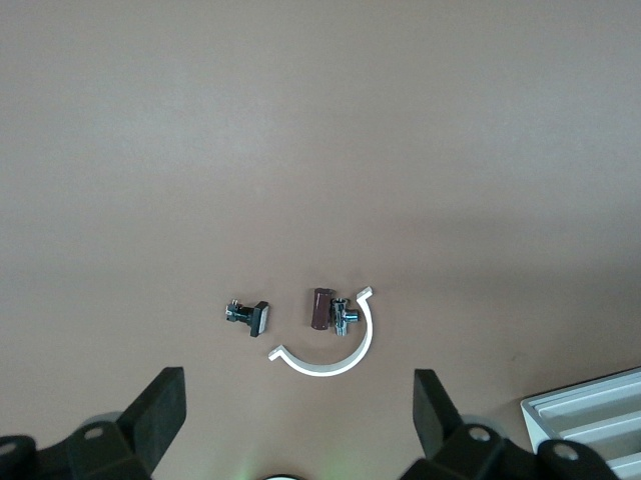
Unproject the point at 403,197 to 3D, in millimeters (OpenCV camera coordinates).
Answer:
(121, -71, 591)

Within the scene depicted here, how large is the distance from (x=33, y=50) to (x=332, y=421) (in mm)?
742

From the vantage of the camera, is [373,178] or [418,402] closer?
[418,402]

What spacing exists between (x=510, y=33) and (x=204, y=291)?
596mm

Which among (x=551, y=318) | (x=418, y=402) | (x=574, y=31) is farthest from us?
(x=551, y=318)

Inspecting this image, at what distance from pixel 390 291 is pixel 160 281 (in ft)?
1.214

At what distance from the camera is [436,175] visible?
58.4cm

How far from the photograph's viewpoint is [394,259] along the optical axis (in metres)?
0.611

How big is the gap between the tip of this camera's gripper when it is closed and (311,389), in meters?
0.526

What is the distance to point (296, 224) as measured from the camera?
23.75 inches

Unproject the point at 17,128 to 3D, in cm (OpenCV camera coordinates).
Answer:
(-46.4, -17.6, 58.4)

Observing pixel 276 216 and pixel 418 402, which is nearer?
pixel 418 402

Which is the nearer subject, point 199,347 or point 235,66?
point 235,66

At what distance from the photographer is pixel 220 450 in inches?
26.88

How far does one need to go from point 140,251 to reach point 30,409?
36.1 cm

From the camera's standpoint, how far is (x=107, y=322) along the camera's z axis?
642mm

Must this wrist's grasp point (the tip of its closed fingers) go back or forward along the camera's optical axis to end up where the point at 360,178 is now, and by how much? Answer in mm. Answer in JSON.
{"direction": "forward", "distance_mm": 423}

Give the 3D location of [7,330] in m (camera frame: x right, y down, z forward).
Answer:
(-0.532, 0.145, 0.648)

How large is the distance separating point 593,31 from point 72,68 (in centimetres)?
74.9

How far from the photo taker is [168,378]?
0.451 ft

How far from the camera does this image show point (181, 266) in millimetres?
621

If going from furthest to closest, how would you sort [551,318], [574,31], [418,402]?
[551,318]
[574,31]
[418,402]

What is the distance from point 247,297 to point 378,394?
27.5 centimetres

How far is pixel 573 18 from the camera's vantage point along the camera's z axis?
53.8cm

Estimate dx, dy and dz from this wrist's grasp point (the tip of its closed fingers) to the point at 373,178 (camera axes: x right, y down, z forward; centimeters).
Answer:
(8.5, -16.2, 42.3)

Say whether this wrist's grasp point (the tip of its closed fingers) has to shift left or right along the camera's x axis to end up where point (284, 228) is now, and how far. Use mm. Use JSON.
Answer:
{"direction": "left", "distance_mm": 50}

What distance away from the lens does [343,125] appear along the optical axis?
57.3 centimetres
